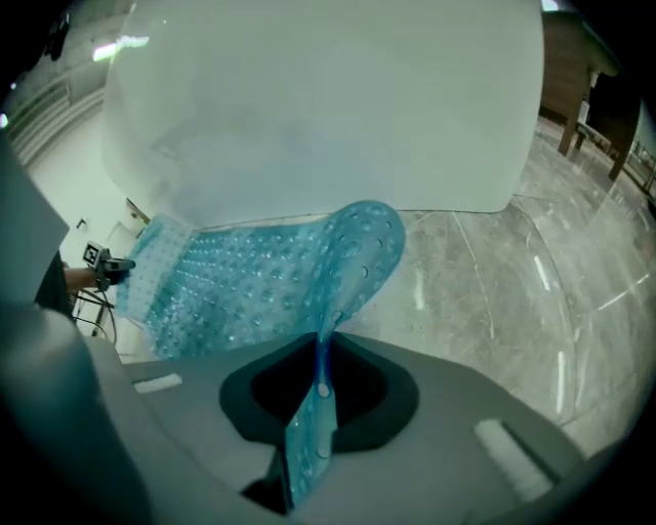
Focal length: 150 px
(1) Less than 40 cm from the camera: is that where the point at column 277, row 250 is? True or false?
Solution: True
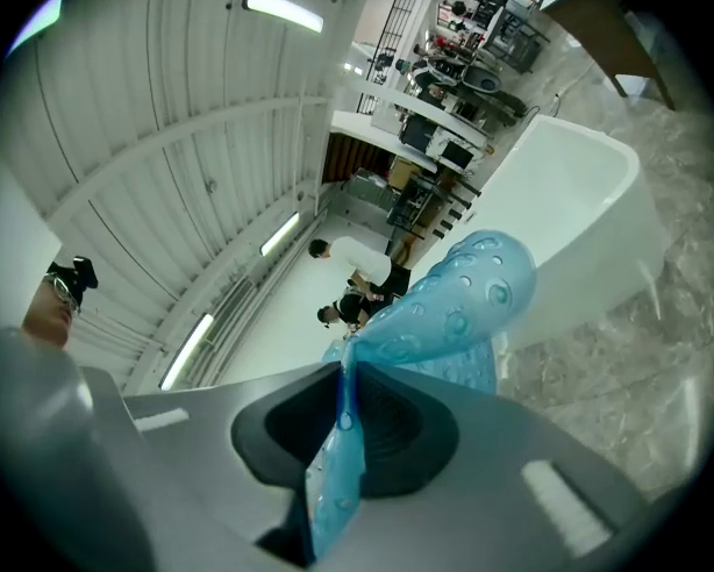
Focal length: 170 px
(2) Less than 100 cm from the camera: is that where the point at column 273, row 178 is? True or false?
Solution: False
